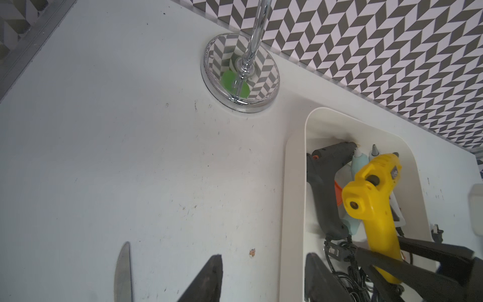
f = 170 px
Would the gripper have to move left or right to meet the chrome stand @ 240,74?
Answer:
left
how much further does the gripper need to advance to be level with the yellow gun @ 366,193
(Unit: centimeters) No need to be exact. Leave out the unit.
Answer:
8
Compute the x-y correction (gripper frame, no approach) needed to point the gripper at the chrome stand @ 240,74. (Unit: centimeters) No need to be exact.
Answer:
left: 1 and up: 7
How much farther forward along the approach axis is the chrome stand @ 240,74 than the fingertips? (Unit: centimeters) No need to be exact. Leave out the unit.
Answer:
28
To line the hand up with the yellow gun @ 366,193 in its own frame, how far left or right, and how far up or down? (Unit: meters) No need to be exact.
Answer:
right: 0.13 and down: 0.03
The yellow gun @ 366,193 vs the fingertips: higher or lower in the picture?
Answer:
higher
